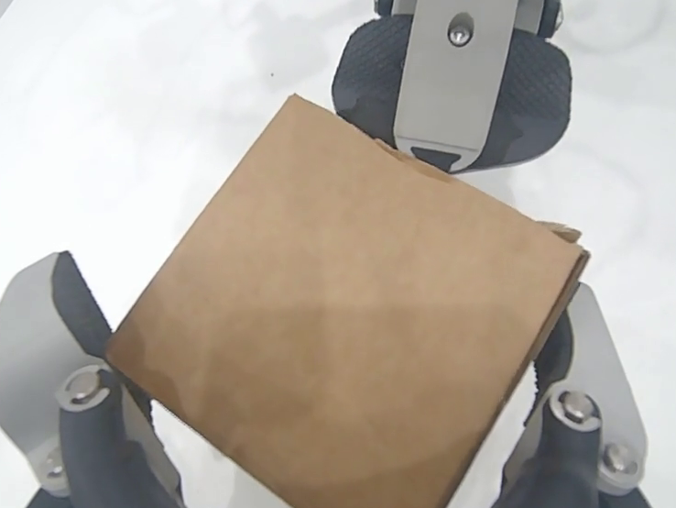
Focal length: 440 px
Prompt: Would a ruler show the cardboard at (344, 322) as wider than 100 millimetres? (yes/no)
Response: No.

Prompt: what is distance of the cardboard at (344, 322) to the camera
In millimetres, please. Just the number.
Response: 93

